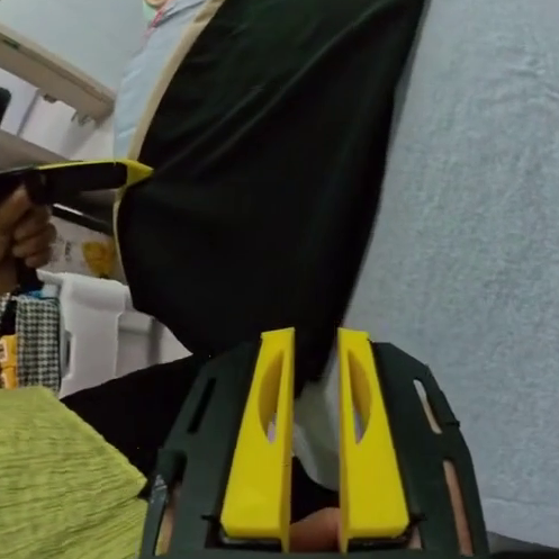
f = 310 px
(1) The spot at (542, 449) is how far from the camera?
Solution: Looks like 14.7 centimeters.
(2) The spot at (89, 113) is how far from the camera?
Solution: Looks like 243.1 centimeters.
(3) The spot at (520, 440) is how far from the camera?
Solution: Looks like 15.7 centimeters.
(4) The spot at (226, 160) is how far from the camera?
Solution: Looks like 30.0 centimeters.
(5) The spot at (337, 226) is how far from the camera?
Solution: Looks like 23.7 centimeters.
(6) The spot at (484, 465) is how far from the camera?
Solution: Looks like 16.4 centimeters.
